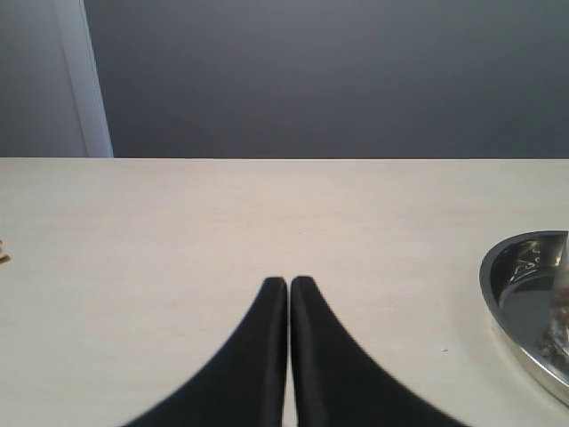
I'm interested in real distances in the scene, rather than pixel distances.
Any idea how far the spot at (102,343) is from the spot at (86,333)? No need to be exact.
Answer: Approximately 22 mm.
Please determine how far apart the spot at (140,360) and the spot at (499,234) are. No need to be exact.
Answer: Approximately 417 mm.
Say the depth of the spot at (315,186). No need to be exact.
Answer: Approximately 633 mm.
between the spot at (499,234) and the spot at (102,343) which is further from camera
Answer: The spot at (499,234).
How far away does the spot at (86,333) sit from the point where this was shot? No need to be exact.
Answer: Approximately 378 mm.
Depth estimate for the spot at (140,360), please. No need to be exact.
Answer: Approximately 353 mm.
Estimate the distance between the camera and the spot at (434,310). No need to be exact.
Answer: Approximately 406 mm.
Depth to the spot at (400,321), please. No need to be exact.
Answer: Approximately 394 mm.
